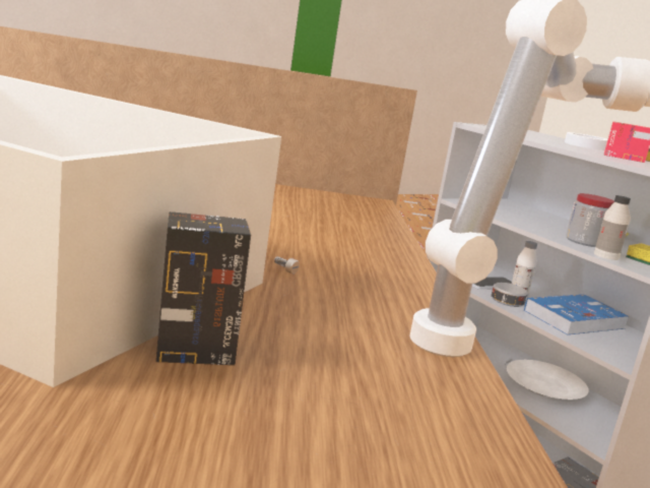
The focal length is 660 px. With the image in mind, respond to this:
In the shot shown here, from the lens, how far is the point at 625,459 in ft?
4.70

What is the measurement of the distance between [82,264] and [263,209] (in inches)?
13.54

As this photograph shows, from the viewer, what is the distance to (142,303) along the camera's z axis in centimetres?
73.1

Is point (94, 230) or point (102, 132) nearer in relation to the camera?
point (94, 230)

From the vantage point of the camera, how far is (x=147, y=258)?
0.72 meters

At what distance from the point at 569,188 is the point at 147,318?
4.380ft

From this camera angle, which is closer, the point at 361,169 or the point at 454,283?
the point at 454,283

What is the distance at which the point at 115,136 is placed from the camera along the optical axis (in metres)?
1.04

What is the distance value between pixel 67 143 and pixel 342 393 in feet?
2.16

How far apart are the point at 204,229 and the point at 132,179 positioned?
0.284 feet

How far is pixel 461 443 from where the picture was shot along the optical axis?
0.65m

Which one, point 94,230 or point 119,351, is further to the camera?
point 119,351

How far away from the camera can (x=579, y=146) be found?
1577mm

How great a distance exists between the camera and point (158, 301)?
0.76 metres

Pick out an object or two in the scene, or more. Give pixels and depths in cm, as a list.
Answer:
- box (202, 289): 69.6 cm

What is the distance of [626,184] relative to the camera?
5.326ft

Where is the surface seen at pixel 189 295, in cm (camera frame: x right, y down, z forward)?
(-14.2, 5.4, 69.5)

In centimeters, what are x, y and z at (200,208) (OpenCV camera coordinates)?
(-14.8, -4.2, 78.8)
